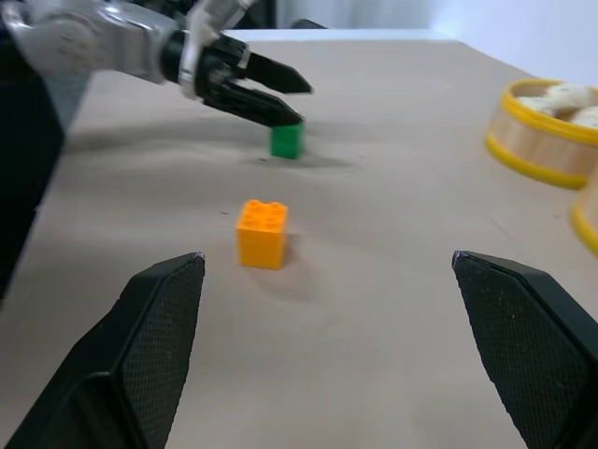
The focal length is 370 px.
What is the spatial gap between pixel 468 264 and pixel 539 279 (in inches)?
0.85

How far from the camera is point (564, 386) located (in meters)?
0.061

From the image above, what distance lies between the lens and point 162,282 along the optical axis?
0.073 metres

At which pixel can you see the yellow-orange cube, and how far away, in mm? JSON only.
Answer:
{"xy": [263, 233], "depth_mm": 242}

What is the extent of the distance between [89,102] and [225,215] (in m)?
0.301

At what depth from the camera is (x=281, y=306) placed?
24.0cm

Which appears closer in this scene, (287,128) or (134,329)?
(134,329)

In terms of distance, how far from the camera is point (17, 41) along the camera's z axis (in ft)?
0.999

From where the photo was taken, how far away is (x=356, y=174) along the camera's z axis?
1.209ft

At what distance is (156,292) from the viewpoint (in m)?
0.071

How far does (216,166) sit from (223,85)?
7.6 centimetres

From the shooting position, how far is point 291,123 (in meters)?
0.349

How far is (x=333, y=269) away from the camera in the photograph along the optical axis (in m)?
0.267

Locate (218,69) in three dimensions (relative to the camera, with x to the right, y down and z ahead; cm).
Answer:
(-6.7, -13.5, 32.3)

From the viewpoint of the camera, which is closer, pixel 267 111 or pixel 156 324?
pixel 156 324

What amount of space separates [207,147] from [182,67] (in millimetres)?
88

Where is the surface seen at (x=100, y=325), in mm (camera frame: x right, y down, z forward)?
(-33, 17, 63)
